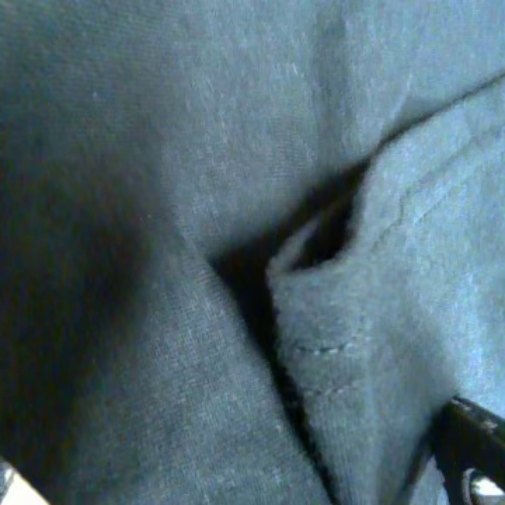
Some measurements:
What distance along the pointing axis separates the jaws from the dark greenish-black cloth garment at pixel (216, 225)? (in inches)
0.7in

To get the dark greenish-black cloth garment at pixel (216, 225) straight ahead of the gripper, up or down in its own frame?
up

